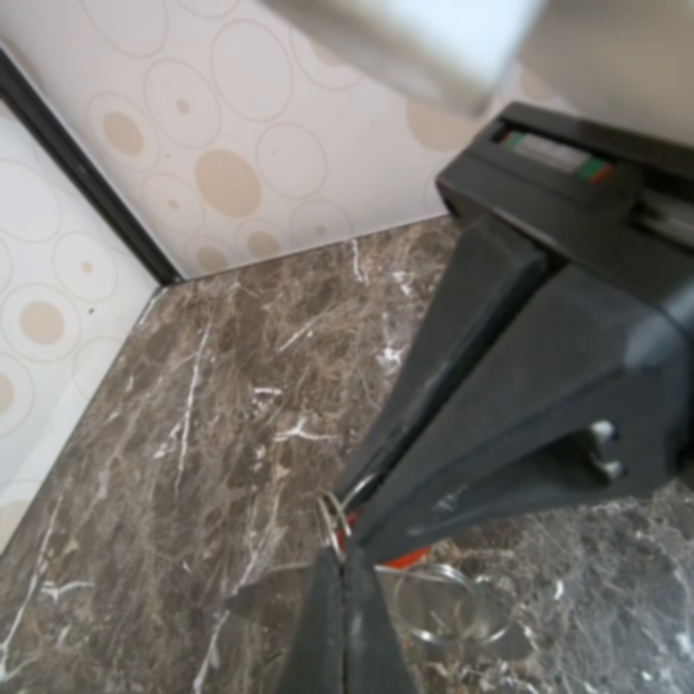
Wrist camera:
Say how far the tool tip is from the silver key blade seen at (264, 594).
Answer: Distance is 10.0 inches.
